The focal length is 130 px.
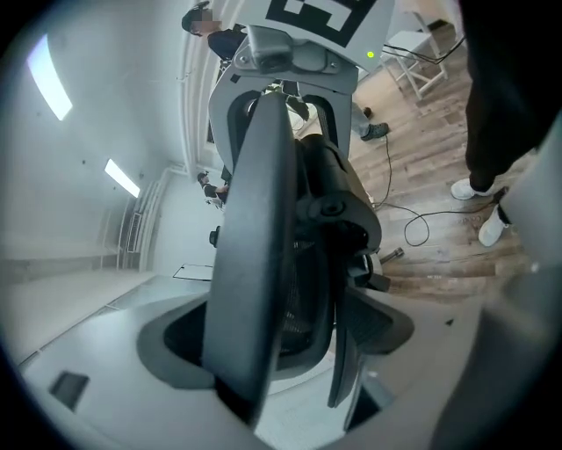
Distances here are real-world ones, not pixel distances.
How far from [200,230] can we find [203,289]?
1.73 metres

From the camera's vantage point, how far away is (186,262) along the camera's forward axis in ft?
10.35

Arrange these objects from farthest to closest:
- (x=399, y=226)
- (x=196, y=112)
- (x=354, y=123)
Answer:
(x=196, y=112), (x=354, y=123), (x=399, y=226)

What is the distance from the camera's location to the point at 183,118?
1.61m

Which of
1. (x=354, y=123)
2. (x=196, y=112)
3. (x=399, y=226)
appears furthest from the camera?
(x=196, y=112)

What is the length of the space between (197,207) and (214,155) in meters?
1.58

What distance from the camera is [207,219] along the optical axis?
3.61 m

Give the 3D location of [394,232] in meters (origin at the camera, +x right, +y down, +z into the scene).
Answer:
(0.827, 0.058, 0.789)

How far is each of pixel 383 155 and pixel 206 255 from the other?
13.809 feet

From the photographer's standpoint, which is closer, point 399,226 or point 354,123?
point 399,226

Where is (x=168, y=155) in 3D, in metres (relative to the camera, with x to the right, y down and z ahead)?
(-3.107, -1.921, 2.761)

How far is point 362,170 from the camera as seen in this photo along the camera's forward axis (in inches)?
43.32

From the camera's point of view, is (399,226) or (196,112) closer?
(399,226)

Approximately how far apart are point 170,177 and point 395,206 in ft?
16.22

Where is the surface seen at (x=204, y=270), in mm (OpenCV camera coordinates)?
(-1886, 1128, 2914)

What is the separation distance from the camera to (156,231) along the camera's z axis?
9.423 feet

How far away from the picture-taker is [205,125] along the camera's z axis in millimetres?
2301

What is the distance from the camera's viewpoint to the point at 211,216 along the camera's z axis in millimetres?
3662

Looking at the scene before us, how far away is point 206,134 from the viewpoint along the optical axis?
8.529 feet

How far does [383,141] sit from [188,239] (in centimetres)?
440.7

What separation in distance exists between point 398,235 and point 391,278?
31.1 cm

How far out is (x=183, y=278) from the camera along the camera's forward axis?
81.81 inches
